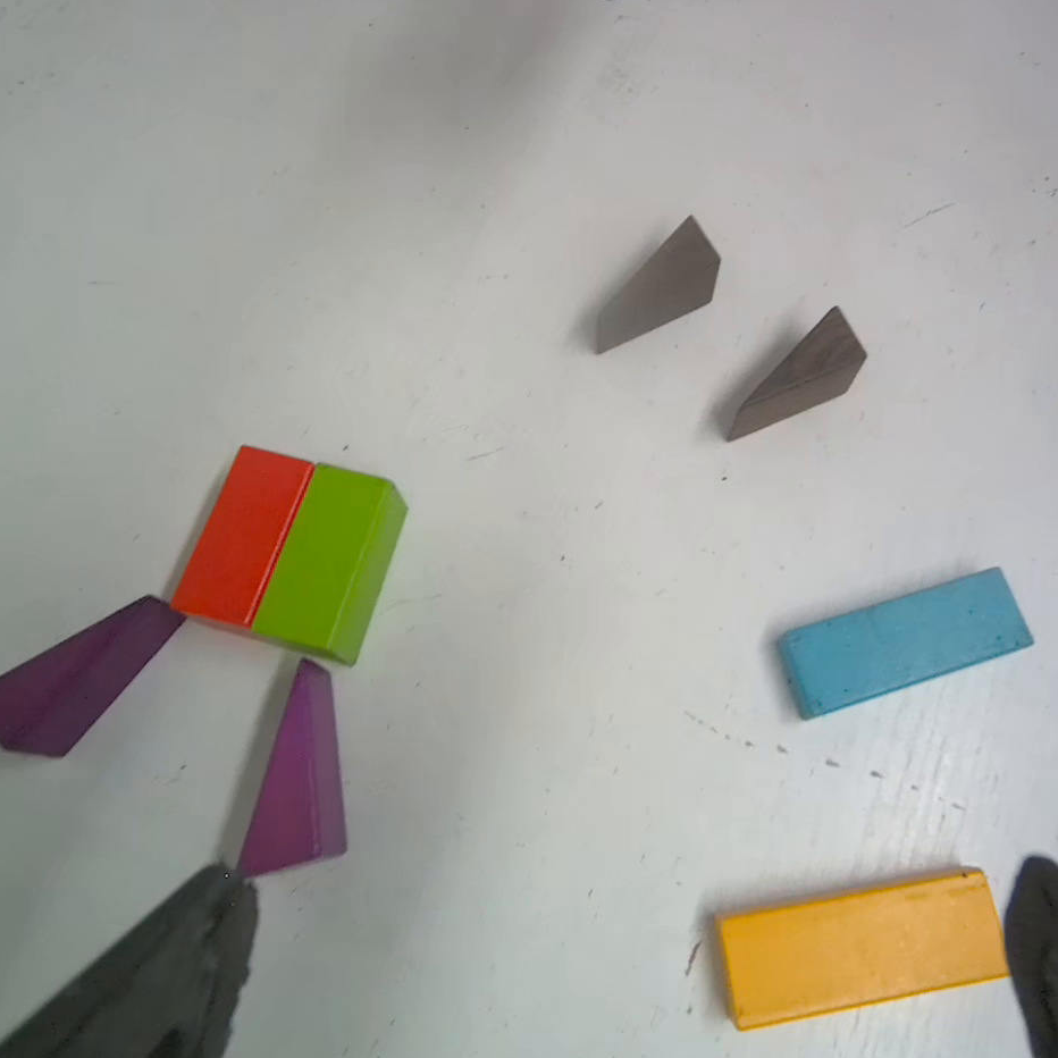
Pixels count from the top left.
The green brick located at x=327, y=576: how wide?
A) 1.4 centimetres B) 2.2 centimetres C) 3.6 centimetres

C) 3.6 centimetres

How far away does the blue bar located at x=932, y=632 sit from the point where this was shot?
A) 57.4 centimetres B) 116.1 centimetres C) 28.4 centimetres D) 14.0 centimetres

C) 28.4 centimetres

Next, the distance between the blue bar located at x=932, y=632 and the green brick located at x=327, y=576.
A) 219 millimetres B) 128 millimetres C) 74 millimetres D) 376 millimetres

A) 219 millimetres

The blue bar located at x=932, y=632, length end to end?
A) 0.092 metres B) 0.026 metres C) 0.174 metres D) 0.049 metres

A) 0.092 metres

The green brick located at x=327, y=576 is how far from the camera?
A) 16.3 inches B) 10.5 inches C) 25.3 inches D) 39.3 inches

B) 10.5 inches

